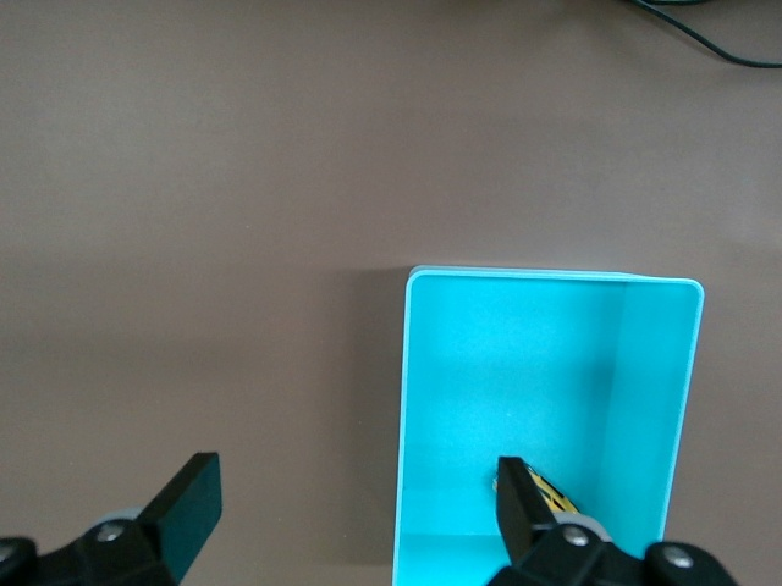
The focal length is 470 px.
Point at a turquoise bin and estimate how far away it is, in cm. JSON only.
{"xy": [557, 369], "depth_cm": 48.4}
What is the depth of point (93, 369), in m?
0.470
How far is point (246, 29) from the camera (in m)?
0.419
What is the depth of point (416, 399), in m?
0.485
